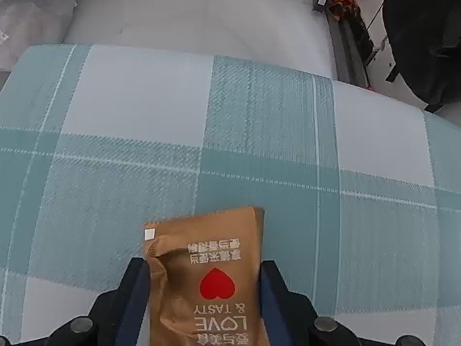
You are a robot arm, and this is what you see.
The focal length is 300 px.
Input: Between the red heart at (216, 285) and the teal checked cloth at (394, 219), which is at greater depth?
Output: the teal checked cloth
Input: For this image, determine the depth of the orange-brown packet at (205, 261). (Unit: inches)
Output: 4.8in
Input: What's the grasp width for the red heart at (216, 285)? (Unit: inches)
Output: 0.5in
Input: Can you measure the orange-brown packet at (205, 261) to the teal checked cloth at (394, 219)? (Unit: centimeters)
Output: 10.6cm
